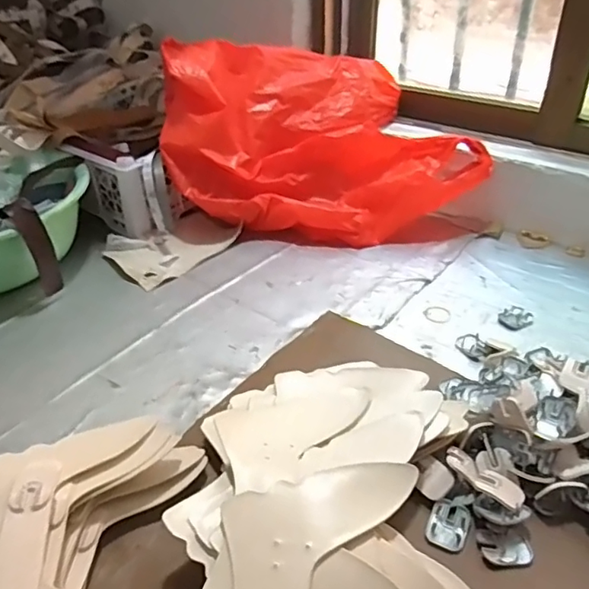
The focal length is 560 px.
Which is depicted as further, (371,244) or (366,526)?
(371,244)

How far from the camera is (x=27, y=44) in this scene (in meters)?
1.063

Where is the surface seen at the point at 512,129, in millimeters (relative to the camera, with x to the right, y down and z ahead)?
(338, -255, 860)

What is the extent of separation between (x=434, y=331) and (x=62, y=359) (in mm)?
440

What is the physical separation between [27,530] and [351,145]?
0.664 meters

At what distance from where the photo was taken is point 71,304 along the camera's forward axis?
2.406ft

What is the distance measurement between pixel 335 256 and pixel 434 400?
0.358 meters

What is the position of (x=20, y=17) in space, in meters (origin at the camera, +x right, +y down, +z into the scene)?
(-0.585, -0.590, 1.185)

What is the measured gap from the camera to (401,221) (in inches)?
32.87

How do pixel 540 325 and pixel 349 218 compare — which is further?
pixel 349 218

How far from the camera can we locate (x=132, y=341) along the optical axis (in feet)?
2.230

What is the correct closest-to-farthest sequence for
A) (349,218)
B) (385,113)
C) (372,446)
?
(372,446), (349,218), (385,113)

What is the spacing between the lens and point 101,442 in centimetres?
47.0

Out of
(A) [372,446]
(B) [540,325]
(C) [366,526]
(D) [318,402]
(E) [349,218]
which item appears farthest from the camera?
(E) [349,218]

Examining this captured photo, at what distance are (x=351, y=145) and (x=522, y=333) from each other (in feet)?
1.251

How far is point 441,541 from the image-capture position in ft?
1.460

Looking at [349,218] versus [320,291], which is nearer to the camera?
[320,291]

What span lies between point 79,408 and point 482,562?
410 mm

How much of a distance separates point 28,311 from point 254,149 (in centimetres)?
40.0

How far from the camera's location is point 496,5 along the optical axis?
829 mm

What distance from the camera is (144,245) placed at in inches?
32.94

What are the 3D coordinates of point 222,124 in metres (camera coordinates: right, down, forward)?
(-0.104, -0.246, 0.803)

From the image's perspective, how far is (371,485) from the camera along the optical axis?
16.30 inches
